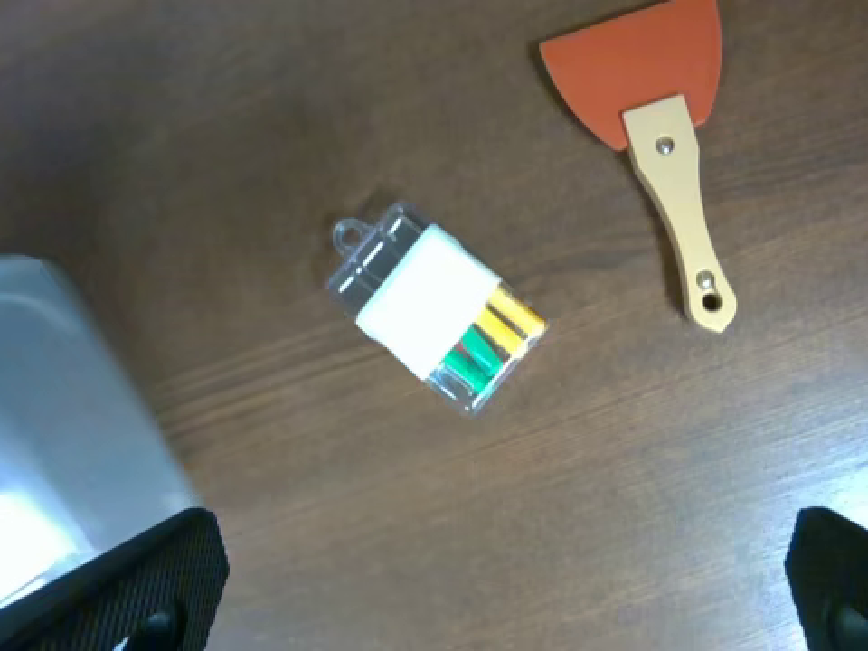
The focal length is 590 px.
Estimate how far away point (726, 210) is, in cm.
33.2
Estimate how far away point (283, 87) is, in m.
0.365
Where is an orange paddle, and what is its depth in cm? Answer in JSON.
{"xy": [633, 66], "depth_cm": 32.6}
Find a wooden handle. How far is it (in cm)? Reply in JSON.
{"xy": [660, 132], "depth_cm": 32.1}
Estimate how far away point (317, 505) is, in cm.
35.4
